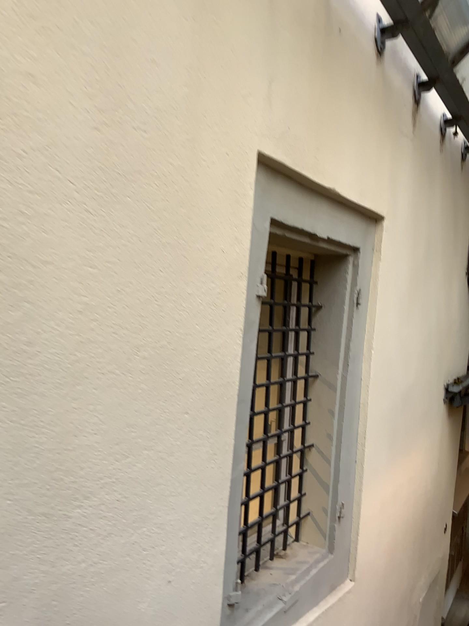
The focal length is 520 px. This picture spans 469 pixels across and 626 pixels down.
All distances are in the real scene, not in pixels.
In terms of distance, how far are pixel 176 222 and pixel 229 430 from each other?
2.05ft

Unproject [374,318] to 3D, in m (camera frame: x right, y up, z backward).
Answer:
(0.67, -0.03, -2.52)

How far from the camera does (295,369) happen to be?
231 centimetres

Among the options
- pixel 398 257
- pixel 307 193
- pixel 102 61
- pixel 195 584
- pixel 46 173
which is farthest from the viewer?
pixel 398 257

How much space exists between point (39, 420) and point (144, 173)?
0.54m

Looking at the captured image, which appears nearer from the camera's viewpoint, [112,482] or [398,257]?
[112,482]

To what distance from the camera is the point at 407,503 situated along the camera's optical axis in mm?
3252

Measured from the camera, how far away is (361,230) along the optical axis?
234 centimetres

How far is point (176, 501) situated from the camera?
129cm

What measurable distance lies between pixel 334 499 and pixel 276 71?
1801 mm

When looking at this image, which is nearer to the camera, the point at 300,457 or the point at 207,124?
the point at 207,124

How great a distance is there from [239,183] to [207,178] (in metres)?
0.15

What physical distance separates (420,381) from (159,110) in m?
2.65

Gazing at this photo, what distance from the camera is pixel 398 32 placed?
7.37 ft

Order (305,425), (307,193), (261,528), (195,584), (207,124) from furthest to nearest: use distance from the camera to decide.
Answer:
(305,425), (261,528), (307,193), (195,584), (207,124)

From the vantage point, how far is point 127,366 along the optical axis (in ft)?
3.63

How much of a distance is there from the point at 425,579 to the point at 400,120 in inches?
125

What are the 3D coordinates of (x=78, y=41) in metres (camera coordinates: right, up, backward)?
(-0.28, 0.48, -0.93)

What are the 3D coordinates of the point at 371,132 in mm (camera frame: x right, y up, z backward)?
(586, 773, -2250)

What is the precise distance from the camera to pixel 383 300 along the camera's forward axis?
2559 millimetres

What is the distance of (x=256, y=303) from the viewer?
172 centimetres

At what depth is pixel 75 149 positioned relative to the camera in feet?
3.09

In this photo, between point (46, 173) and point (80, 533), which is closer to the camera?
point (46, 173)
